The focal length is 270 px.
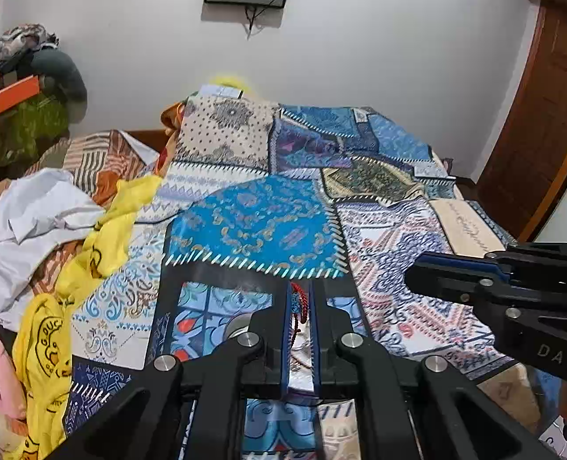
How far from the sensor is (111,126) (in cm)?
129.7

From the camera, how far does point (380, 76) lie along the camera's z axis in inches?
53.11

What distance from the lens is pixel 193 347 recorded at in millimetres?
222

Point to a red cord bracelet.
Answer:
[298,306]

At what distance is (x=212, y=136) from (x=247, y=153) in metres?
0.094

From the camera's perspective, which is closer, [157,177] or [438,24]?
[157,177]

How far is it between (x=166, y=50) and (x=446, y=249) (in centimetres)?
149.1

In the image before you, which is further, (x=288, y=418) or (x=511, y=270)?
(x=288, y=418)

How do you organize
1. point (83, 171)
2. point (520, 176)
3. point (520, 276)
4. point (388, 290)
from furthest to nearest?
point (520, 176) → point (83, 171) → point (388, 290) → point (520, 276)

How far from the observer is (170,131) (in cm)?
75.6

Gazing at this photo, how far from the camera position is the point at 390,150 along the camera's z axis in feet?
2.435

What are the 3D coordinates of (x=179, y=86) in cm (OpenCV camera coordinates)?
(-57.9, -76.8, 124.9)

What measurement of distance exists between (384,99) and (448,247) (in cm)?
145.0

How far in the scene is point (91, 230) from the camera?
495mm

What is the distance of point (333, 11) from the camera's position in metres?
1.063

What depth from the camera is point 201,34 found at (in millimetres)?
1075

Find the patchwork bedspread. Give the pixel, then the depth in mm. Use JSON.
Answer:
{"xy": [257, 231], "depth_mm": 348}

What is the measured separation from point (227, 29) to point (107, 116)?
0.850 metres

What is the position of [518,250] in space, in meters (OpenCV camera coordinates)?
(0.148, 0.015, 0.124)
